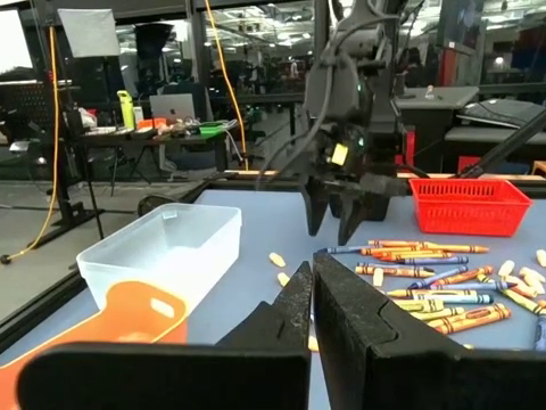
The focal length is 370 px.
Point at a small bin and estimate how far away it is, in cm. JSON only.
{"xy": [172, 251], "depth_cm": 53.7}
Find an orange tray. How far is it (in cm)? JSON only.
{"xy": [142, 317], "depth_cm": 35.3}
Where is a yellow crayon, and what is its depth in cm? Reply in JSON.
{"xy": [521, 301], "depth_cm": 37.9}
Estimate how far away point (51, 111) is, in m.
2.12
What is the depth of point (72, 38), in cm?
314.6
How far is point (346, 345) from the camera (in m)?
0.07
